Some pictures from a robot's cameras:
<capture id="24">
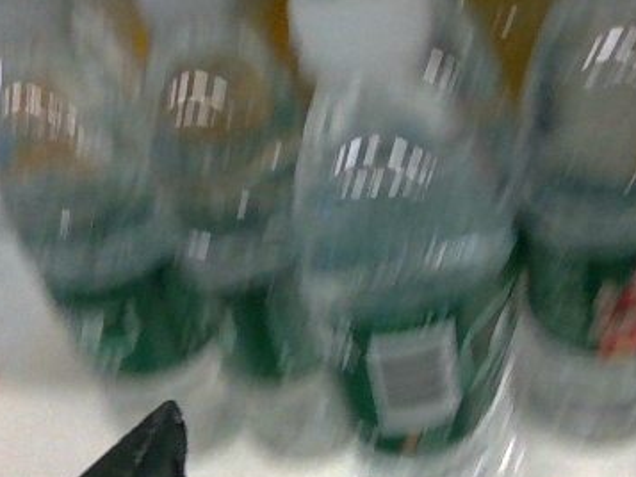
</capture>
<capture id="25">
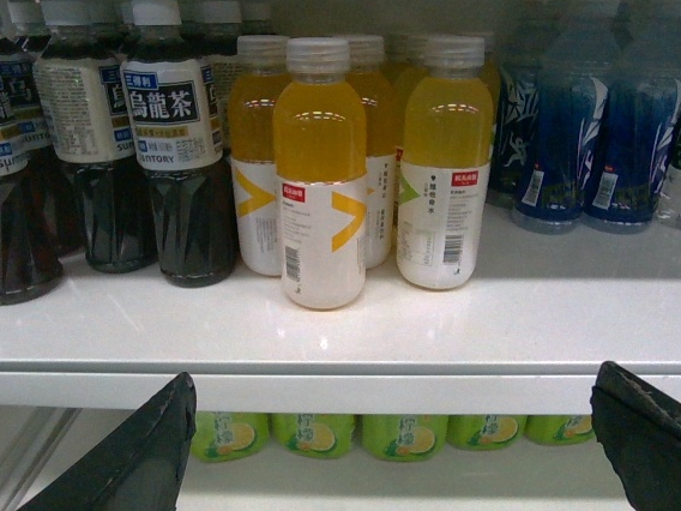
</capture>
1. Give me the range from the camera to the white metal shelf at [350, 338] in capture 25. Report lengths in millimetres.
Seen from the camera, the white metal shelf at [350, 338] in capture 25 lies at a depth of 328 millimetres.
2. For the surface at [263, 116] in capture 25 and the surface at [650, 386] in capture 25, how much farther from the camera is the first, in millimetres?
Compared with the surface at [650, 386] in capture 25, the surface at [263, 116] in capture 25 is farther from the lens by 259 millimetres.
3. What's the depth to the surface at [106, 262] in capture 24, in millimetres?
The estimated depth of the surface at [106, 262] in capture 24 from the camera is 277 millimetres.
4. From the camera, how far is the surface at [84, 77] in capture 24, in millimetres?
From the lens, the surface at [84, 77] in capture 24 is about 261 millimetres away.
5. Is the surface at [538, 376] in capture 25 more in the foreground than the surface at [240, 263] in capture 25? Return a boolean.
True
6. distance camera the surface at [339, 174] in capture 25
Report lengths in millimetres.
As far as I can tell, the surface at [339, 174] in capture 25 is 315 millimetres from the camera.
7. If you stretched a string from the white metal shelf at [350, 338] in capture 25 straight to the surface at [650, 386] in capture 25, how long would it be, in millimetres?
The surface at [650, 386] in capture 25 lies at a distance from the white metal shelf at [350, 338] in capture 25 of about 251 millimetres.
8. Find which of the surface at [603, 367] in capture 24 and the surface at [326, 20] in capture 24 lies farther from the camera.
Comparing the surface at [603, 367] in capture 24 with the surface at [326, 20] in capture 24, the object at greater depth is the surface at [603, 367] in capture 24.
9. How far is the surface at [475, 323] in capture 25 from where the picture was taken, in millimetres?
The surface at [475, 323] in capture 25 has a depth from the camera of 343 millimetres.
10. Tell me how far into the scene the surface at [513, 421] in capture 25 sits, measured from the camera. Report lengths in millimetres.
The camera depth at the surface at [513, 421] in capture 25 is 484 millimetres.
